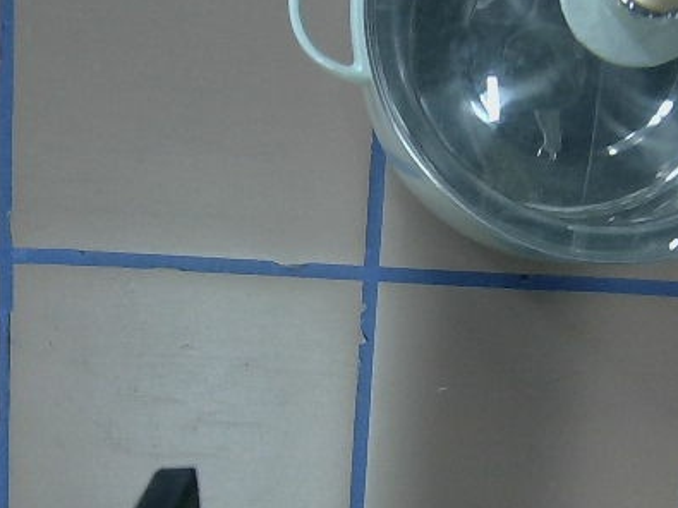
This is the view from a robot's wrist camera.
Query: What depth does the camera see the spot at pixel x=426, y=122 at? No need to be exact.
Result: Around 376mm.
Query: which is nearer, the spot at pixel x=641, y=4 or the spot at pixel x=71, y=258
Result: The spot at pixel x=641, y=4 is nearer.
Query: Can you tell if the spot at pixel x=211, y=273 is more than 950mm away from the camera? Answer yes or no.
Result: No
Query: Estimate how far from the lens the spot at pixel x=359, y=302 is. No need to be exact.
Result: 516mm.
